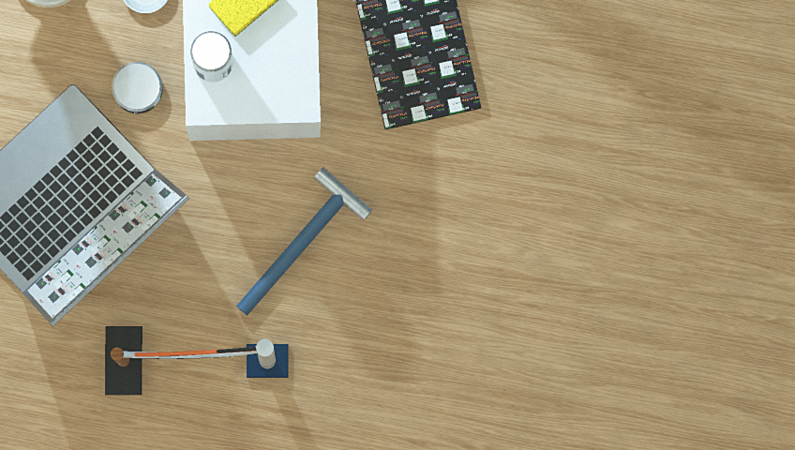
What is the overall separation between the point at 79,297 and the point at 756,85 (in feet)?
3.958

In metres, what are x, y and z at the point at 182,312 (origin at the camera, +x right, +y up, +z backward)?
(-0.361, -0.147, -5.482)

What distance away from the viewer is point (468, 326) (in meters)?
5.494

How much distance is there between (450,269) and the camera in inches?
216.63

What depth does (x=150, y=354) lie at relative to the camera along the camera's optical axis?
17.325 ft

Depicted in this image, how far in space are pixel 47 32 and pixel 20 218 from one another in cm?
32.2

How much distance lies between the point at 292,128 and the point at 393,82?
221 millimetres

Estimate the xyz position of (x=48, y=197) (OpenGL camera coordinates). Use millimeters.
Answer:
(-587, 46, -5482)

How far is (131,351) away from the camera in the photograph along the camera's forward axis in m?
5.459

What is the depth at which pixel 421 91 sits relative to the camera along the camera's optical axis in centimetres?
551.4

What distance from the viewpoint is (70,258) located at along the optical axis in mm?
5440

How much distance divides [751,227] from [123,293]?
106.7cm

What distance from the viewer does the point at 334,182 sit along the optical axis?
5.485 metres

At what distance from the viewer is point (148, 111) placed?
216.81 inches
